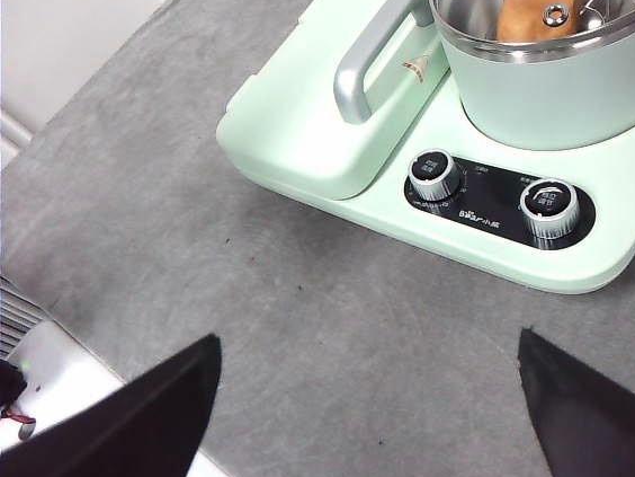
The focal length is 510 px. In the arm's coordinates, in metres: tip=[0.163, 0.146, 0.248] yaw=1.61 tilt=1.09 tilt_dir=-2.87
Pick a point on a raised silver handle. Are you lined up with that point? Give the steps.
Raised silver handle: at (369, 45)
Going straight down, the gripper lands: below the picture
Gap right in the picture: about -0.040 m
Gap up in the picture: about 0.286 m
Picture right, in the arm's axes = (cos(yaw), sin(yaw)) = (cos(1.61), sin(1.61)) = (-0.039, 0.999)
Picture up, in the arm's axes = (-sin(yaw), cos(yaw)) = (-0.999, -0.039)
Move = gap right * picture right + gap up * picture up = -0.040 * (-0.039, 0.999) + 0.286 * (-0.999, -0.039) = (-0.284, -0.051) m
New position = tip + move = (0.163, 0.146) + (-0.284, -0.051) = (-0.121, 0.095) m
Length of the move = sqrt((-0.284)^2 + (-0.051)^2) = 0.289 m
Lined up (within 0.02 m)? 0.289 >= 0.02, so no
